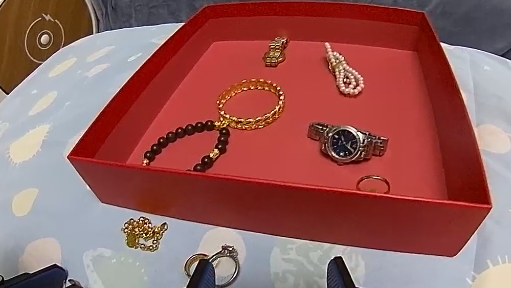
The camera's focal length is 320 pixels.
> Counting pixel columns from the left edge, does the silver watch come before the middle column?
no
> To push the silver watch off the farther of the photo's left and right edges, which side of it do I poke, left or right?
right
